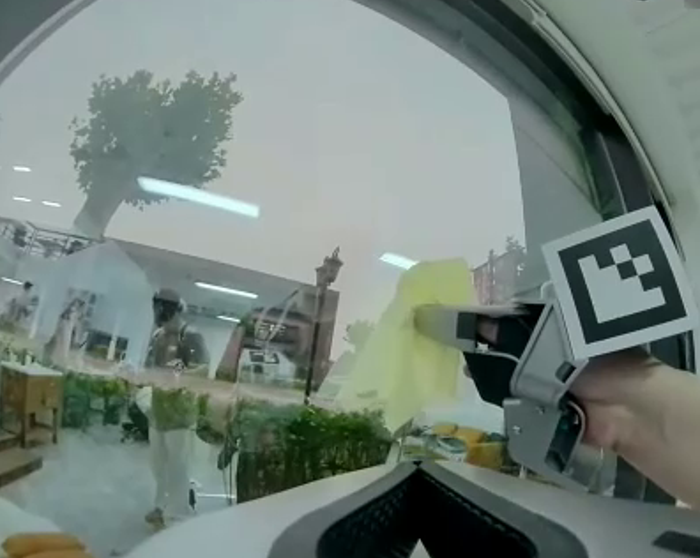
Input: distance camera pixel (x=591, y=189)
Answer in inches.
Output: Somewhere near 36.2 in.
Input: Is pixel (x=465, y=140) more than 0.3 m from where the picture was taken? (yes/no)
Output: Yes
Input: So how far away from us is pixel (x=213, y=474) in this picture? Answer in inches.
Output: Roughly 16.5 in.
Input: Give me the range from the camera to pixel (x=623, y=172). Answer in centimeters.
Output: Looks like 78.6 cm.
